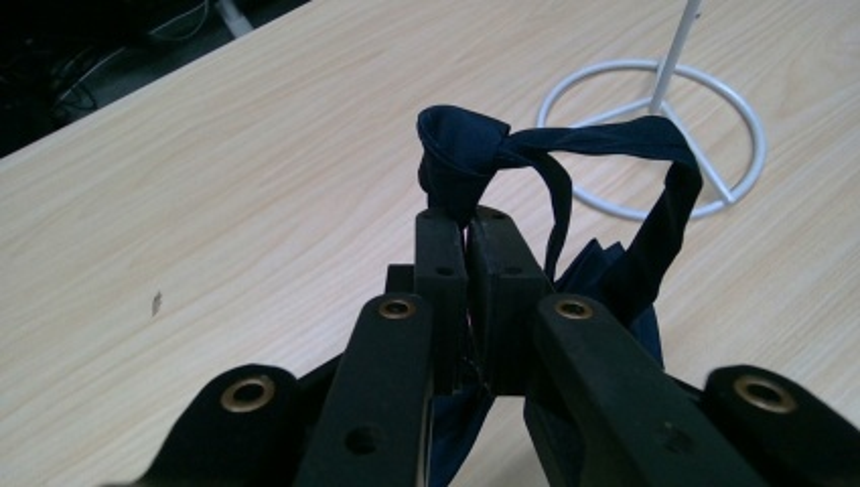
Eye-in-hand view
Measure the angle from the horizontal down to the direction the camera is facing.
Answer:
~59°
